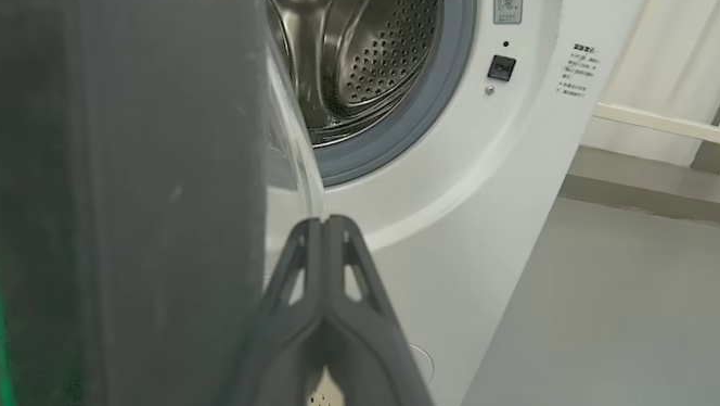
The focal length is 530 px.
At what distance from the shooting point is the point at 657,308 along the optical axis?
105.5cm

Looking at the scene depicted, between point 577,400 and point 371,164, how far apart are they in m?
0.522

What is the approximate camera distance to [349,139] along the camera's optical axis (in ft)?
1.741

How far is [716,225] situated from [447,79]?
126.6 centimetres

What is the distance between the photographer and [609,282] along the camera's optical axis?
43.25 inches

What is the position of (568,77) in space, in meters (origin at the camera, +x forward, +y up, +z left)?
(0.477, 0.111, -0.186)

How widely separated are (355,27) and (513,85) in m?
0.354

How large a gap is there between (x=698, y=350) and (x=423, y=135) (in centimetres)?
76.5

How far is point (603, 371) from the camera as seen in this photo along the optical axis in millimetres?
875

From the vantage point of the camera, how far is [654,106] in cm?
143.9

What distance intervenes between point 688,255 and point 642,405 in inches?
22.23

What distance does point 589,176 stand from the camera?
1387 millimetres

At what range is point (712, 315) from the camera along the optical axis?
3.533 ft

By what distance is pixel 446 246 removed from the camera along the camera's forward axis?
22.20 inches

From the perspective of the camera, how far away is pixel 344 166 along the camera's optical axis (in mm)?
526

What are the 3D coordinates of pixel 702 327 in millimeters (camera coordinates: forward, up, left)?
(1032, -227, -627)

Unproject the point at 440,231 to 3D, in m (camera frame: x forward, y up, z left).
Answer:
(0.554, -0.029, -0.080)
